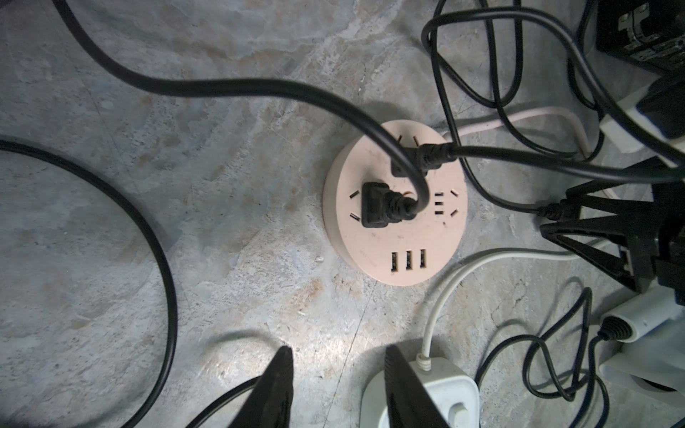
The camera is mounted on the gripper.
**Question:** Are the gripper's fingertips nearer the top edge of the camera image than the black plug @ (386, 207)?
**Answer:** No.

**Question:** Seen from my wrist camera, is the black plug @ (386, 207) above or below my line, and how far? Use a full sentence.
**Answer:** In the eye-in-hand camera, the up/down gap between the gripper's aim and the black plug @ (386, 207) is 33 millimetres up.

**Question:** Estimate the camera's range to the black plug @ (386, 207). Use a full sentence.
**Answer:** The black plug @ (386, 207) appears at a camera distance of 134 millimetres.

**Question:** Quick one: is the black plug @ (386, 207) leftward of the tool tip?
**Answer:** No

